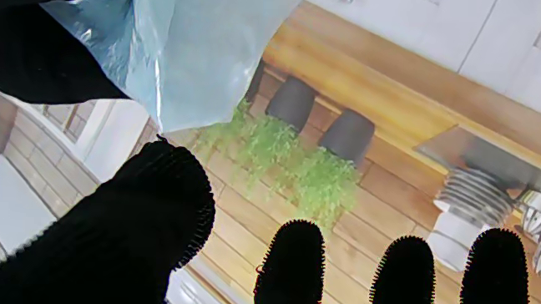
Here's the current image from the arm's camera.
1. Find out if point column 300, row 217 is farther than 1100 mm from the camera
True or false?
false
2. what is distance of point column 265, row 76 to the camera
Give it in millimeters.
Close to 558 mm.
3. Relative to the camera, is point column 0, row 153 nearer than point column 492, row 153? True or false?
false
